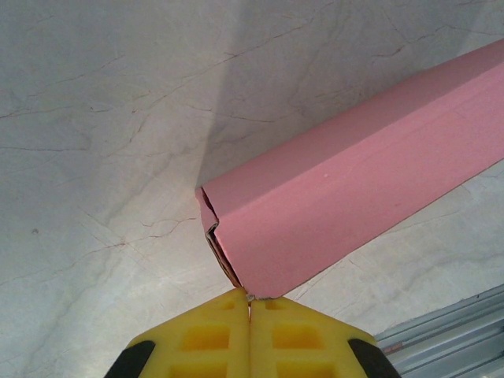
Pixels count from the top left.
the pink box at (293, 210) left/right of gripper: right
jaw tips to the pink box at (293, 210) forward along the tool axis (centimetres): 1.2
